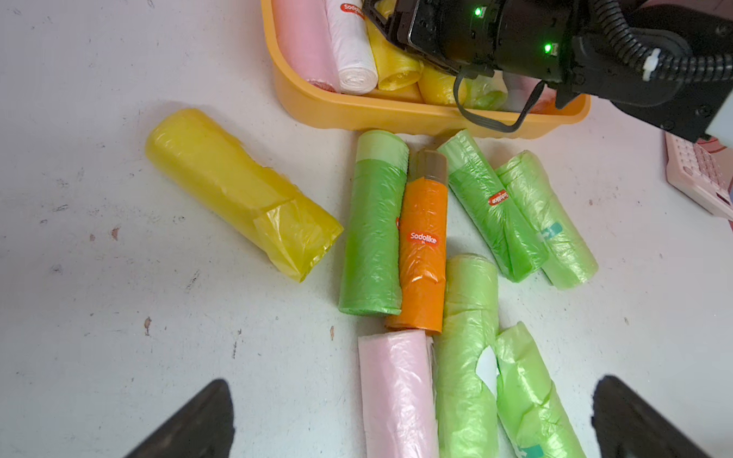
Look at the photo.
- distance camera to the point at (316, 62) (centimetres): 30.0
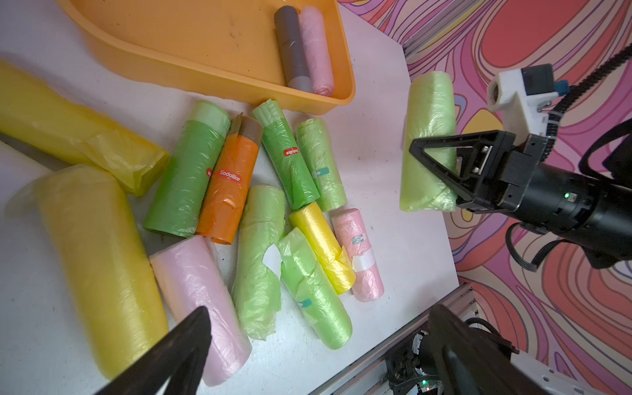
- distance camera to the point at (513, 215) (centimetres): 22.5
